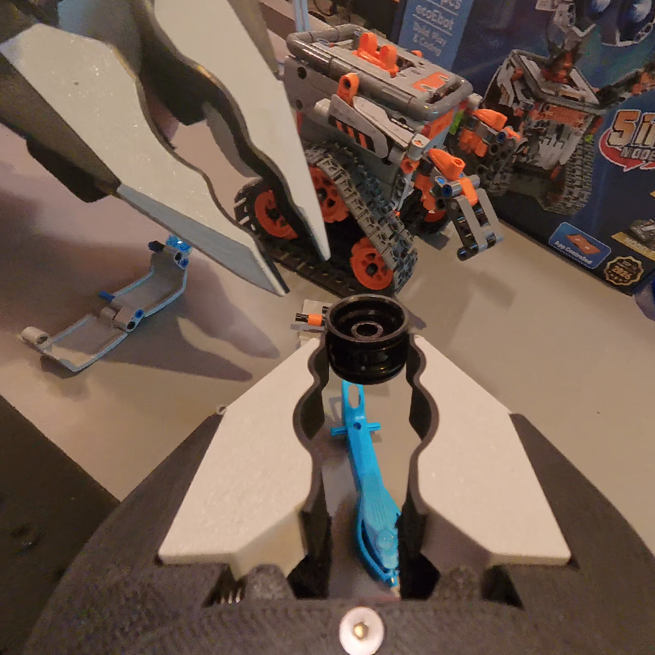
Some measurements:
Prompt: Can you tell how much farther the camera is from the spot at [131, 359] than from the spot at [127, 10]?
Response: I'd say 60mm.

Prompt: Tell me the distance from the viewpoint to the tracked model at pixel [355, 199].
Response: That's 232mm.

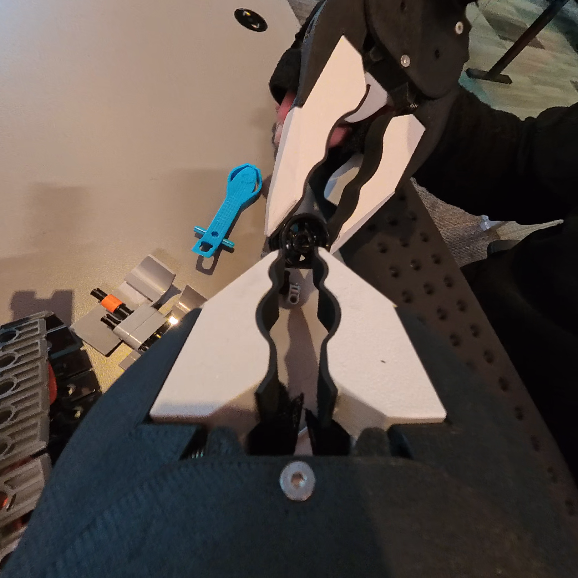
Prompt: Can you tell how much farther the camera is from the pale table at pixel [87, 124] than from the small black wheel hub at pixel [299, 241]?
Response: I'd say 52mm.

Prompt: Tell me the distance from the viewpoint to the spot at [505, 337].
Response: That's 241mm.

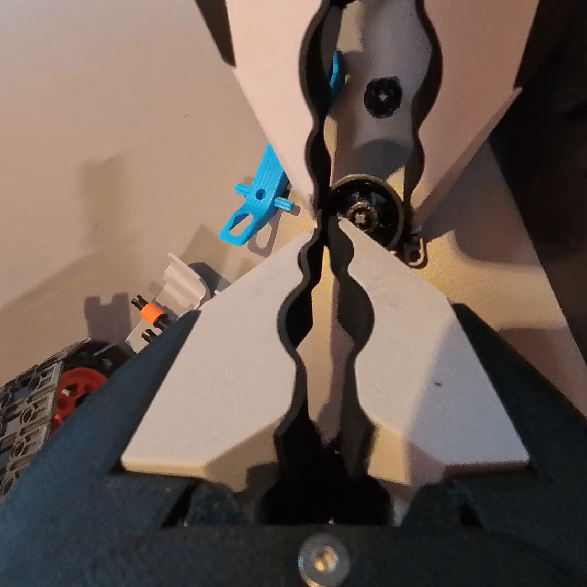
Prompt: Can you tell how much farther the camera is from the spot at [207, 52] than from the spot at [299, 327]?
Response: I'd say 95mm.

Prompt: Tell me the distance from the viewpoint to the white table at pixel [17, 11].
Response: That's 241mm.

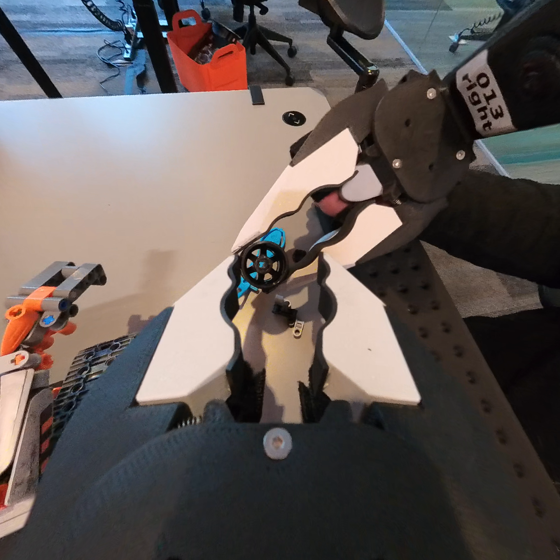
Prompt: Can you tell how much farther the camera is from the spot at [24, 134] than from the black perforated board at pixel [424, 303]?
Response: I'd say 76mm.

Prompt: Tell me the distance from the viewpoint to the grey connector at pixel [298, 328].
Response: That's 213mm.

